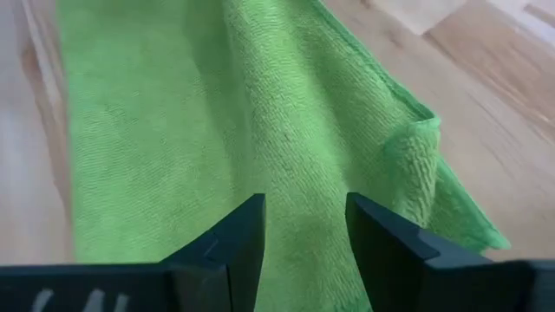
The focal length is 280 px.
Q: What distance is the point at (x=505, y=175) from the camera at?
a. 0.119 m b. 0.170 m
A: a
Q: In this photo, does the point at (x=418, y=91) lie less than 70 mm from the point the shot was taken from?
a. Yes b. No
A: b
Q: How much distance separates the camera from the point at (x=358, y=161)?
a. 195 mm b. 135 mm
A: b
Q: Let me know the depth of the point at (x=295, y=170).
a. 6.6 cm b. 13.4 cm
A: b
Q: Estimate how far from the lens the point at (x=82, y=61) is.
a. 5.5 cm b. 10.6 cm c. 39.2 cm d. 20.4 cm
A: d
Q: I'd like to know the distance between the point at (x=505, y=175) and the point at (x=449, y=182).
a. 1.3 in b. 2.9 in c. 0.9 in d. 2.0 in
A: c
